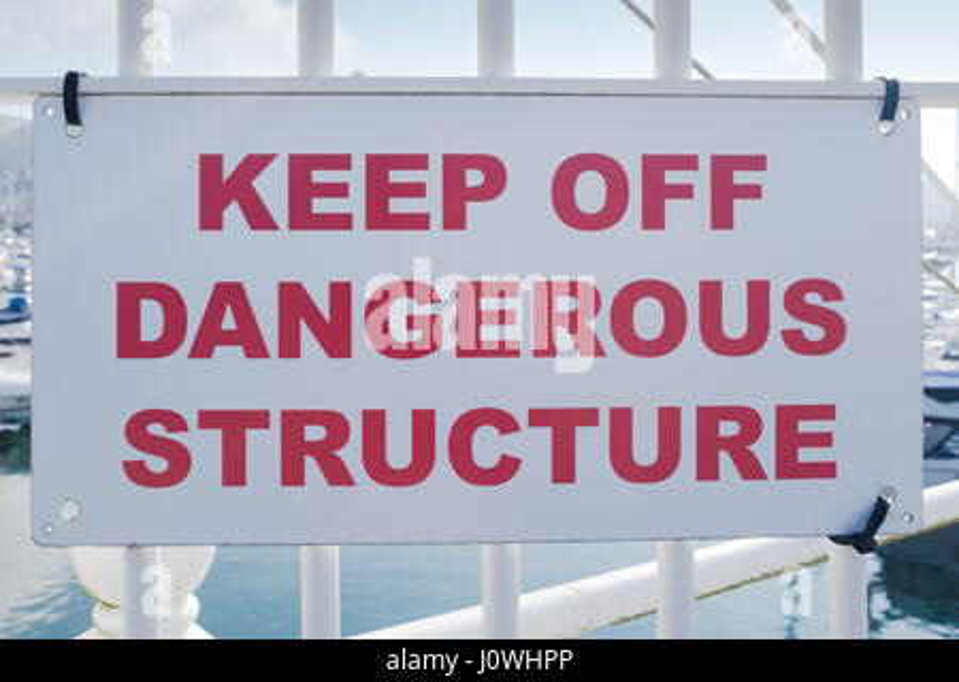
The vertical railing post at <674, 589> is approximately 25 mm in width.
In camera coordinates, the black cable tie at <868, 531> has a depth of 715 mm.
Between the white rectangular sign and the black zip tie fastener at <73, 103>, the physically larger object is the white rectangular sign.
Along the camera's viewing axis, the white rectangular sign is 700 mm out.
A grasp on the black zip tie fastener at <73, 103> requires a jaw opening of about 9 mm.
